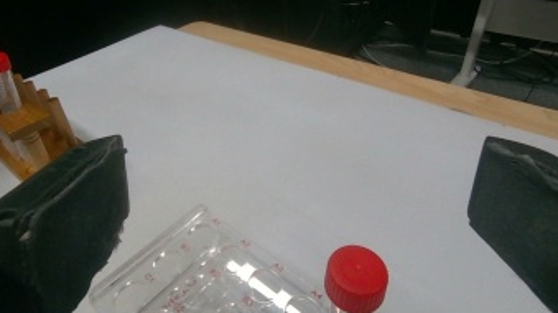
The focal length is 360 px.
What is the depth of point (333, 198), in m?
0.318
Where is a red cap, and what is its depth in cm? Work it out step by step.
Pixel: (358, 270)
Edge pixels: (326, 274), (386, 285)
Apparent size = √((386 − 326)² + (285 − 274)²) = 61 px
Physical size ≈ 2.0 cm
Depth = focal length × physical size ÷ apparent size = 360 × 2.0 ÷ 61 = 11.8 cm
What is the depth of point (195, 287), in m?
0.184
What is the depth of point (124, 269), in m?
0.189
